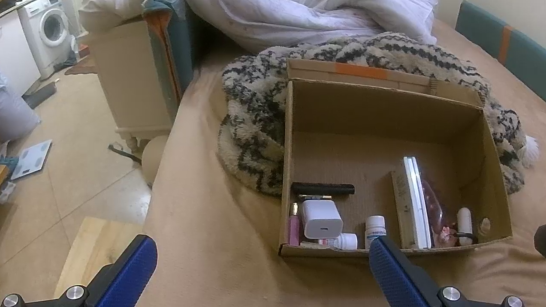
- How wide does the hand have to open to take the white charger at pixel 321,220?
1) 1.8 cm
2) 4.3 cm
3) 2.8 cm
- 2
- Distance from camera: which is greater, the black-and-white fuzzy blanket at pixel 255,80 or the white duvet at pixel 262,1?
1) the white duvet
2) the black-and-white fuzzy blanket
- 1
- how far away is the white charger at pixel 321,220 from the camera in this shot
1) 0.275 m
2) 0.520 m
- 1
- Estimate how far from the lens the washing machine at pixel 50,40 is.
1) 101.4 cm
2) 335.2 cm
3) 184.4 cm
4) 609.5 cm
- 3
